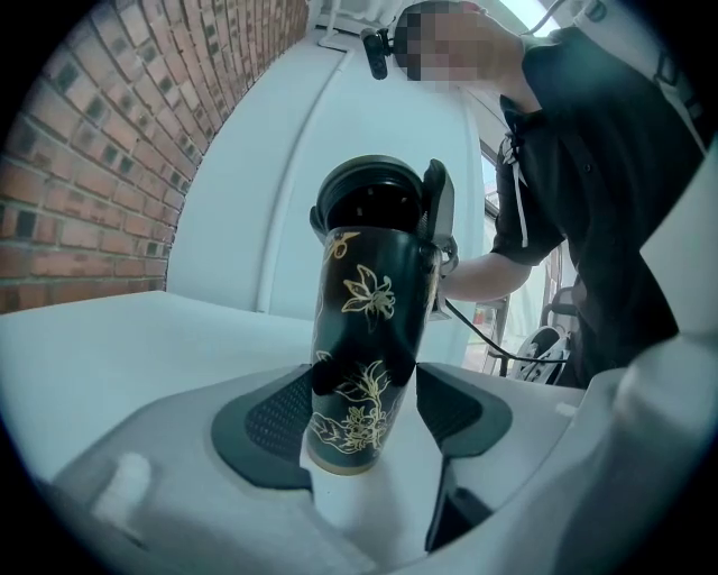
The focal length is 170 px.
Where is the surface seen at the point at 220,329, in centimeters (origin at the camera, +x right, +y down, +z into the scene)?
(-36.5, 12.0, 35.8)

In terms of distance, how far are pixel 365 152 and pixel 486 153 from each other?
179.1cm

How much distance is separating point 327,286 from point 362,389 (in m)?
0.05

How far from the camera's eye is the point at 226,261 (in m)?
0.48

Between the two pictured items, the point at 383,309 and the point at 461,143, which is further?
the point at 461,143

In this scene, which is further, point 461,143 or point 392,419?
point 461,143

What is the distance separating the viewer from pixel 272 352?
0.40 m

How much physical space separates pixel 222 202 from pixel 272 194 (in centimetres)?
18.2

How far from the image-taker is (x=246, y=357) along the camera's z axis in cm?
35.8

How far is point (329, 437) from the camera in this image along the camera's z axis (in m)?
0.08

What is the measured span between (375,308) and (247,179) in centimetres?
69.6

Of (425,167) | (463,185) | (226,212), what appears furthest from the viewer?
(463,185)

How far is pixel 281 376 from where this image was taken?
0.07 meters

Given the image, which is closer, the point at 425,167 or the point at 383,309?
the point at 383,309

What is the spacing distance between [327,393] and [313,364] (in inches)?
0.65

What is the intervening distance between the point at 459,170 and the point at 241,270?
1175 mm

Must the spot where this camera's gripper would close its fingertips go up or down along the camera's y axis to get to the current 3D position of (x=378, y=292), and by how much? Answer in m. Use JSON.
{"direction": "up", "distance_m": 0.050}

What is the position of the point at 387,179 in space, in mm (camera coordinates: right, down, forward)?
(16, -65, 95)

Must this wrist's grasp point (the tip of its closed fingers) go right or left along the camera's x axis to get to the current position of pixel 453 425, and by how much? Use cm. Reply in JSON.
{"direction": "right", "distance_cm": 3.1}

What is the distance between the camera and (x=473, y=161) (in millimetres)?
795

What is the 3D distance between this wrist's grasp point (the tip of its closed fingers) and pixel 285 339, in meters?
0.42

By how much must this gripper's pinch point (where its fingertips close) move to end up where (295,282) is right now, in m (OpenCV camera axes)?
(-0.232, -0.057, 0.448)

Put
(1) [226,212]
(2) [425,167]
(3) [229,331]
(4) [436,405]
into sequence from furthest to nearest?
1. (2) [425,167]
2. (1) [226,212]
3. (3) [229,331]
4. (4) [436,405]

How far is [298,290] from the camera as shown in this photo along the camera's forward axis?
56.2cm

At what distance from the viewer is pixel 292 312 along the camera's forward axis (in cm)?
55.7

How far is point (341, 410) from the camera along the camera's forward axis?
0.07 meters

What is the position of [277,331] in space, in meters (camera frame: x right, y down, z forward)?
(-0.240, 0.140, 0.448)
